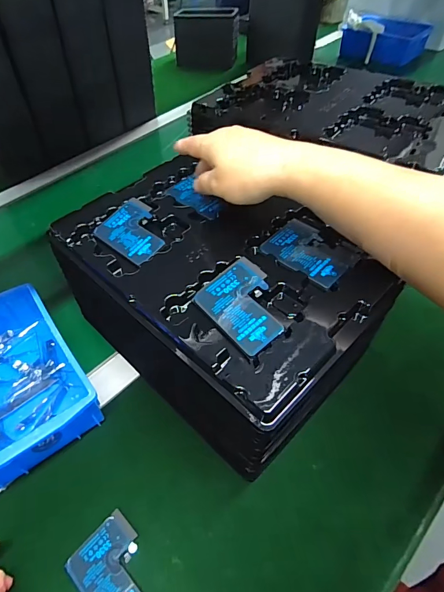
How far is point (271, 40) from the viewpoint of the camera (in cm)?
101.1

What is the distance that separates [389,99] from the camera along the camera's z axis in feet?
1.677

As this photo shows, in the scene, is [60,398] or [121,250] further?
[60,398]

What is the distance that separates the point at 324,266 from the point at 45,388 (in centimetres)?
32.7

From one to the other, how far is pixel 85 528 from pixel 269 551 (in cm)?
16.6

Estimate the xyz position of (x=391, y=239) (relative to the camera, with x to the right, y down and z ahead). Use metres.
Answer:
(0.116, -0.039, 0.269)

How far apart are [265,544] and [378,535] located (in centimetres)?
9.9

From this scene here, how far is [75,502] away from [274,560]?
0.188 meters

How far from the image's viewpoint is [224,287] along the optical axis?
0.304 m

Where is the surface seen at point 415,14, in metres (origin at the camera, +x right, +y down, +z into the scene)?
(0.567, -0.839, 1.178)

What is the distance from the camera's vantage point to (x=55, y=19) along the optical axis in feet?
1.949

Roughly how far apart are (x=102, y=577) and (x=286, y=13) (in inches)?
46.81

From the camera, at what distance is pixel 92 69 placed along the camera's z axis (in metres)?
0.689

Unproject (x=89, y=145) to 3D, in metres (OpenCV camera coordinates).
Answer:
(-0.293, -0.322, 0.762)

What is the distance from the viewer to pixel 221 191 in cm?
31.1

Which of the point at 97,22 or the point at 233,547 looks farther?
the point at 97,22

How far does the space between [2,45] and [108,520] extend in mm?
694

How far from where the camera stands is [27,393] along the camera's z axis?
0.383 meters

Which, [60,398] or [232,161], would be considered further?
[60,398]

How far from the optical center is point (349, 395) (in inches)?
15.44

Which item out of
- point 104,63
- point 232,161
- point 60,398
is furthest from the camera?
point 104,63

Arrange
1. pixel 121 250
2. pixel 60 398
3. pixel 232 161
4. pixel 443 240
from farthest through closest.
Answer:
pixel 60 398 > pixel 121 250 > pixel 232 161 > pixel 443 240

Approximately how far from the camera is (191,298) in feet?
1.001
